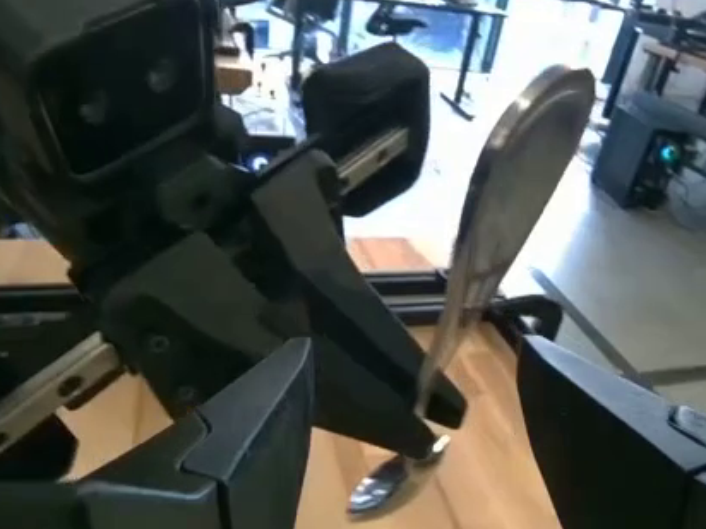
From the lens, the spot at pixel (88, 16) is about 12 cm away.
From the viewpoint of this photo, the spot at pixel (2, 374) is 13 cm away.
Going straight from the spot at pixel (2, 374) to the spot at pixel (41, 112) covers 6 cm.
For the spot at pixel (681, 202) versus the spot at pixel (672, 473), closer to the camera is the spot at pixel (672, 473).
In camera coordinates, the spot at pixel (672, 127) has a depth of 298 cm.
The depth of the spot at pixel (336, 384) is 13 cm.
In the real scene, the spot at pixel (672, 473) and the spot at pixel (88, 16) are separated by 13 cm, point to point.
